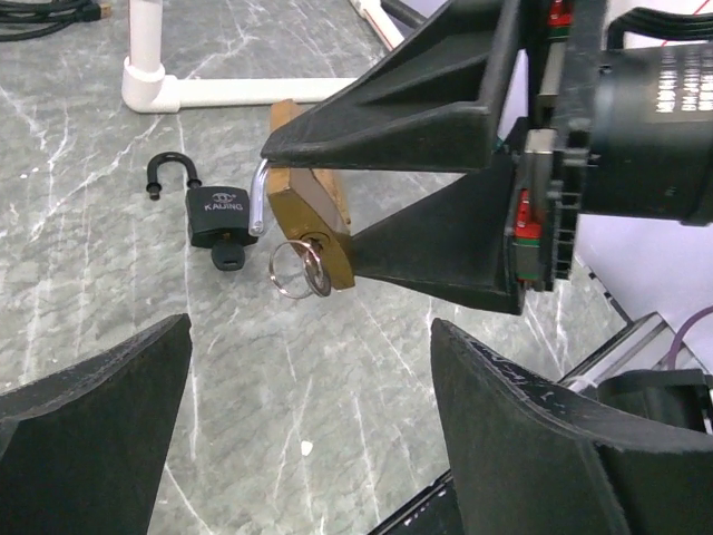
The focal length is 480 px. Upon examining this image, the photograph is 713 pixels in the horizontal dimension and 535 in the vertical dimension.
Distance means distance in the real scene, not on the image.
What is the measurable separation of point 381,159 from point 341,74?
0.504 meters

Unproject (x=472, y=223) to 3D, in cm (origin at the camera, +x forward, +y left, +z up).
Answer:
(21.1, -5.0, 1.9)

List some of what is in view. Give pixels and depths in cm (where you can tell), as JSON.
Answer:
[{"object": "black lock", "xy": [217, 217], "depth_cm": 38.5}, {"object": "small ring", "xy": [296, 269]}]

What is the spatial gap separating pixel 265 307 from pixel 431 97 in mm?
278

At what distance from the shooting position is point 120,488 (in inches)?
3.78

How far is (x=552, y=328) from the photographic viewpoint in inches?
20.76

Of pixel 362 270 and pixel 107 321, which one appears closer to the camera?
pixel 362 270

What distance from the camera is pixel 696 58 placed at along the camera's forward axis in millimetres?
147

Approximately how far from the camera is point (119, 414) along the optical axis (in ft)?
0.313

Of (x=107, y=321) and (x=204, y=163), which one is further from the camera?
(x=204, y=163)

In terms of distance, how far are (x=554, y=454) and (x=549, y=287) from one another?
0.136 metres

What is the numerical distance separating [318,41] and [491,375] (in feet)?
2.016

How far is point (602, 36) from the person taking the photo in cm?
15.1

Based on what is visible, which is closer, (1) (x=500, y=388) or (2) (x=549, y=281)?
(1) (x=500, y=388)

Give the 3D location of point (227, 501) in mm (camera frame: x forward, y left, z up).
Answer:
(311, 85, -154)

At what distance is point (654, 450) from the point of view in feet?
0.158

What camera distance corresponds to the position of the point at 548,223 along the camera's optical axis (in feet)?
0.500

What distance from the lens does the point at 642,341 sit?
0.579m
